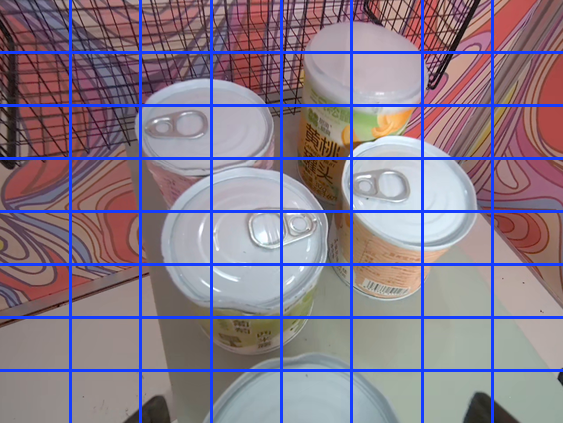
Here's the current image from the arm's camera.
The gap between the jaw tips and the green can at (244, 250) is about 7.1 centimeters.
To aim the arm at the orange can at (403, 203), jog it 4.9 centimeters to the right and 3.4 centimeters up.
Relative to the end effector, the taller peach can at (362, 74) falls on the right.
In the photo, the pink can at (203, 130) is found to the left of the gripper.
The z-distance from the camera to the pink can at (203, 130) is 16.9 centimeters.
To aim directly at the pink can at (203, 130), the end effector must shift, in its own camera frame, up.
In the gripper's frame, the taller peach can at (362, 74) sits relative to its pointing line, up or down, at 9.2 centimeters up.
